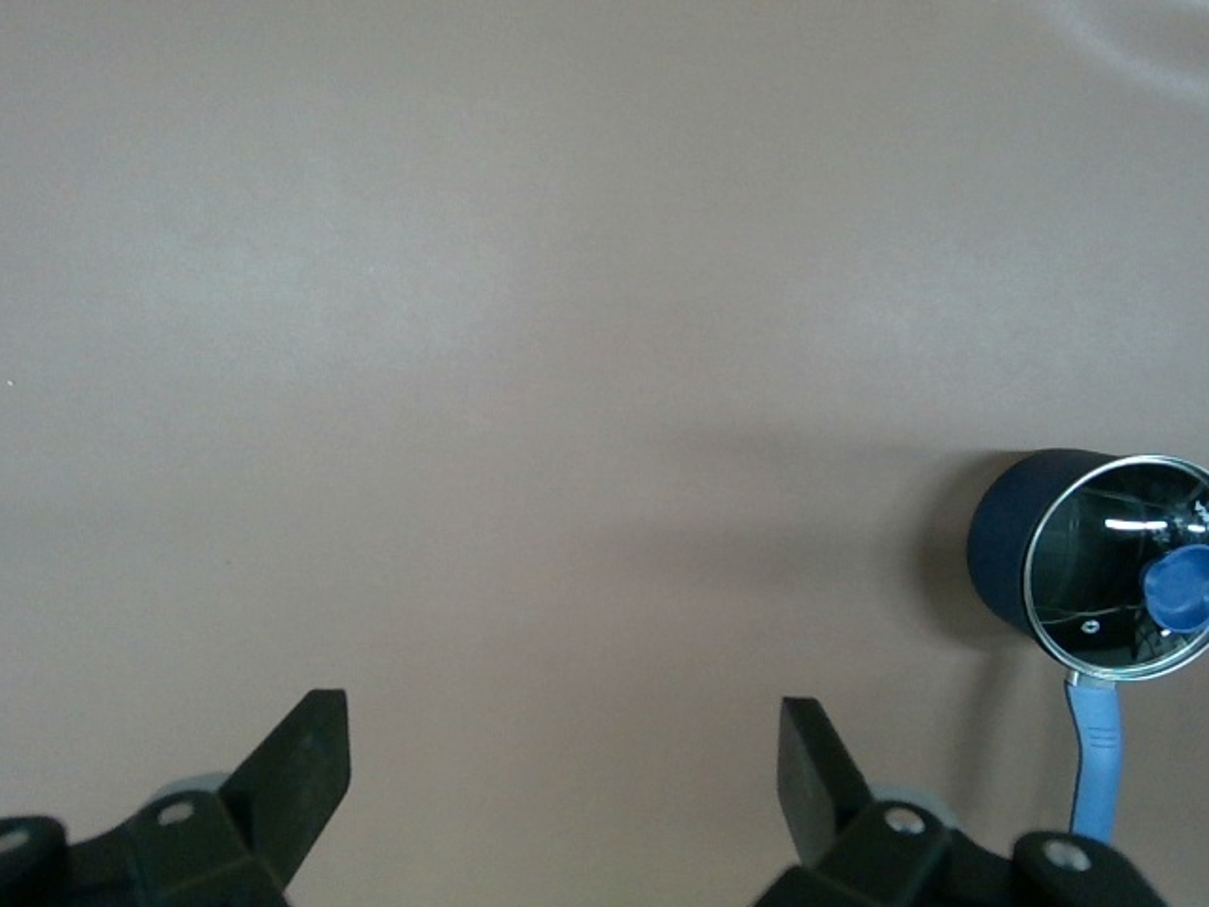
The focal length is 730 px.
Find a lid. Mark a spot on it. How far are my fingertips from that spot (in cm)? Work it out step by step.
Where the fingertips would meet: pixel (564, 738), depth: about 16.4 cm
Lid: pixel (1109, 537), depth: about 59.0 cm
Ahead = object depth - fingertip depth = 59.0 - 16.4 = 42.6 cm
Right of the fingertips: about 41.7 cm
Down from the fingertips: about 0.0 cm
Total distance = sqrt(ahead^2 + right^2 + down^2) = sqrt(42.6^2 + 41.7^2 + 0.0^2) = 59.6 cm
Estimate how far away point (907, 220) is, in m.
0.574
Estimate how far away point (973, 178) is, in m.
0.573
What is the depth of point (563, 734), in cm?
61.8
